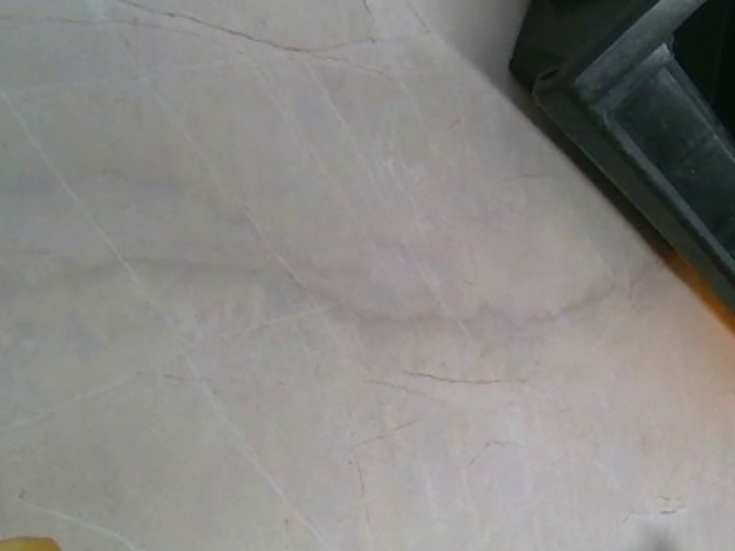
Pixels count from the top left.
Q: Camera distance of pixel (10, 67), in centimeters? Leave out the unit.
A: 11.7
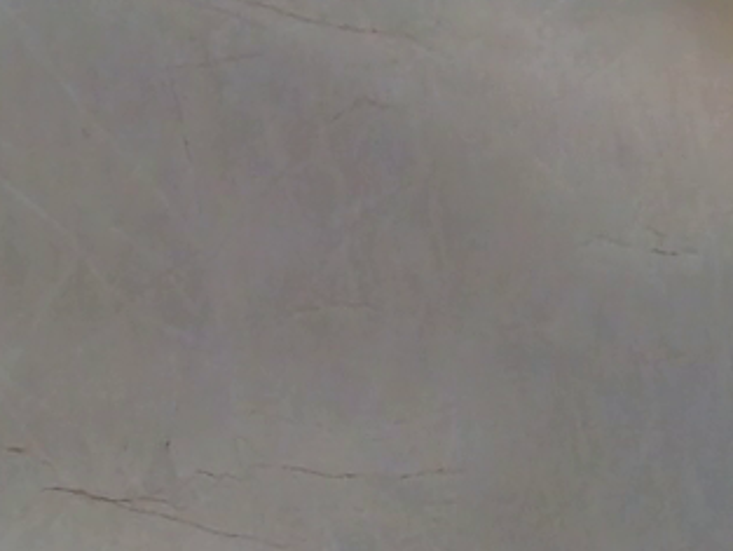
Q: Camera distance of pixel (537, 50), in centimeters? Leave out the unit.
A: 21.7
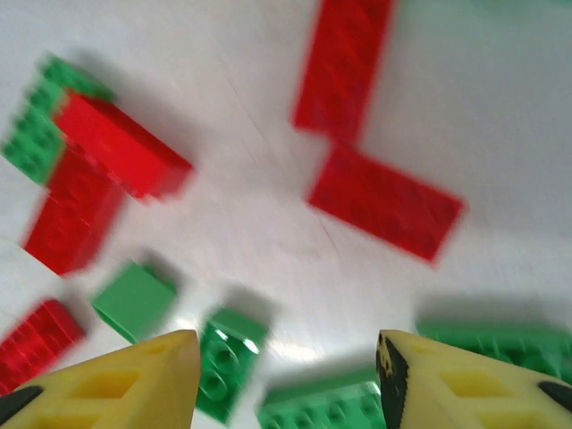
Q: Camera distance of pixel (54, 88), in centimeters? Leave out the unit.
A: 18.1
